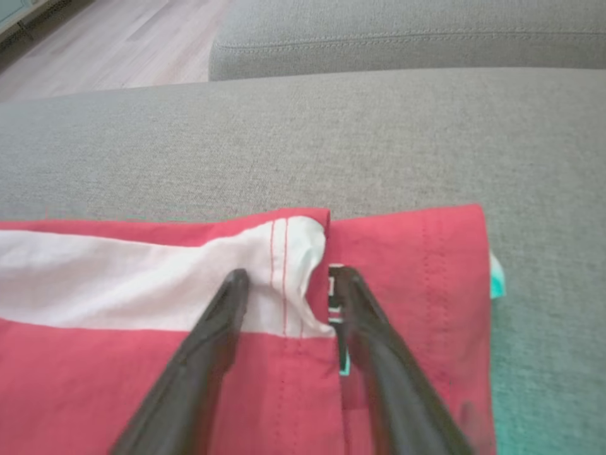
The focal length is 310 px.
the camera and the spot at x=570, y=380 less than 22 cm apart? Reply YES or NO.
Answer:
YES
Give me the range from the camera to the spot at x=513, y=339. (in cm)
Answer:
about 10.3 cm
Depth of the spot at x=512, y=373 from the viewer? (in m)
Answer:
about 0.097 m
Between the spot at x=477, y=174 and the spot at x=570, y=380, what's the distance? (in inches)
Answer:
about 3.7 in
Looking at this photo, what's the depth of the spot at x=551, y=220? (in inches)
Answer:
about 5.1 in
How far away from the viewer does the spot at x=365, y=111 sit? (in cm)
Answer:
about 20.7 cm
